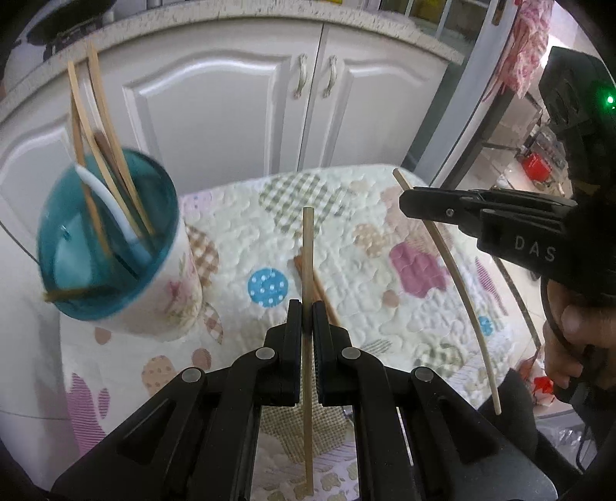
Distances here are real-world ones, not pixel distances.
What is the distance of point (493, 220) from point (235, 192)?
0.289m

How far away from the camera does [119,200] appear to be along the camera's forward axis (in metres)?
0.141

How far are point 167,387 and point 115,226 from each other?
6.03 inches

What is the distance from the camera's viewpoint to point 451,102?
547 millimetres

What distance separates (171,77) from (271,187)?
29.9cm

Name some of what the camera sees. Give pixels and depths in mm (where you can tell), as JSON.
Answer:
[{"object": "quilted cloth", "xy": [347, 270], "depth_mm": 262}, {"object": "floral holder", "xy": [127, 247]}]

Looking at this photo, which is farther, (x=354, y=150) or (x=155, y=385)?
(x=354, y=150)

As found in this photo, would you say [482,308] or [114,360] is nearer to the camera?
[114,360]

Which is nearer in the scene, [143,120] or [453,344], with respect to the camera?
[453,344]

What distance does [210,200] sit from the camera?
287mm

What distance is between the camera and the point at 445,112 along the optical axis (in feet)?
1.920

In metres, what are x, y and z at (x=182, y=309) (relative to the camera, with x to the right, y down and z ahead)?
(-0.097, 0.046, 0.167)

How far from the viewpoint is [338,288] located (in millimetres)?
248

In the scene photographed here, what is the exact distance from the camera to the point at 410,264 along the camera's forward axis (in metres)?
0.278

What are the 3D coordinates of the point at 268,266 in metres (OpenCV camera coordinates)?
(-0.038, 0.015, 0.251)

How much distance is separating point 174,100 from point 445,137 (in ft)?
2.614

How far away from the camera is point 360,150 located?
2.237 ft

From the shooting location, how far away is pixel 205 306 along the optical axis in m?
0.218
